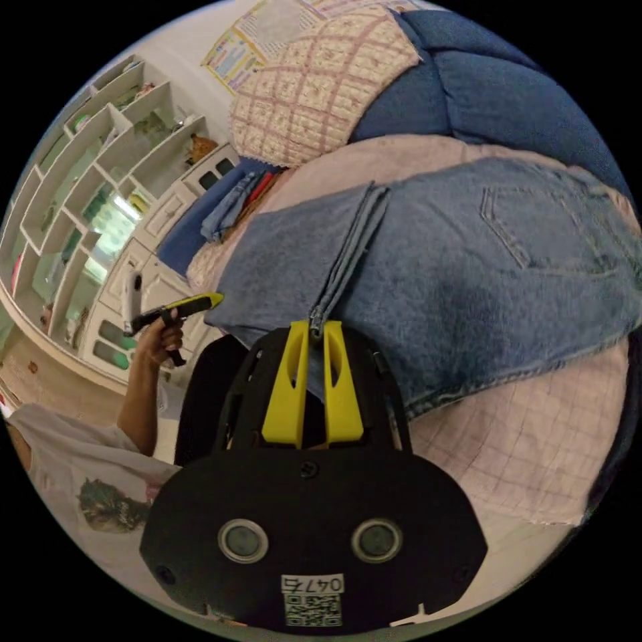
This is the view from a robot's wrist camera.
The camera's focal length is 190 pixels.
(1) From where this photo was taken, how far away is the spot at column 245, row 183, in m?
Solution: 0.891 meters
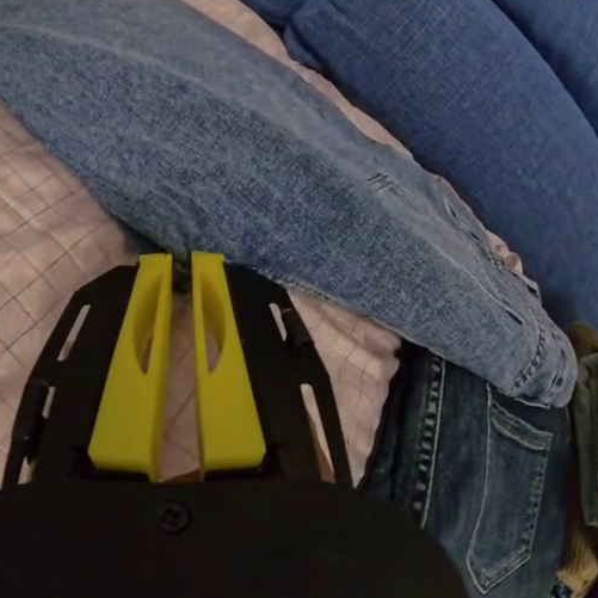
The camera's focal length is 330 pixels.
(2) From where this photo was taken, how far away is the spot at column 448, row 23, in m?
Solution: 0.529 meters
